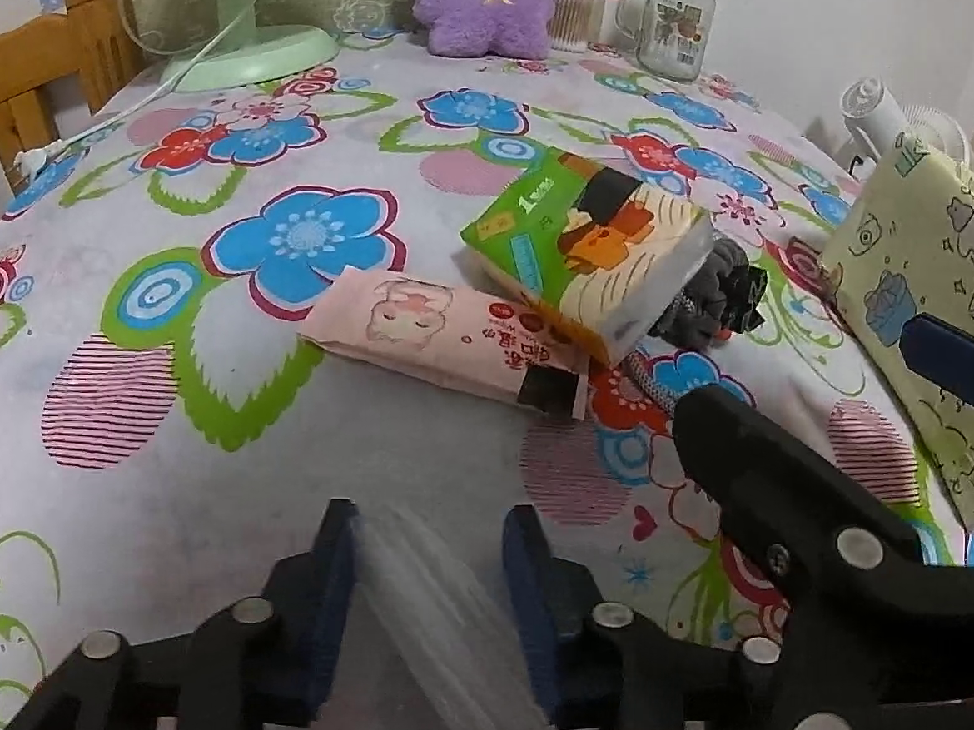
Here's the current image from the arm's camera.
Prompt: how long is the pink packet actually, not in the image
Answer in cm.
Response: From one end to the other, the pink packet is roughly 9.4 centimeters.

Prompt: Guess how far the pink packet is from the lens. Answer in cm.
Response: The camera's distance to the pink packet comes out to 15.8 centimeters.

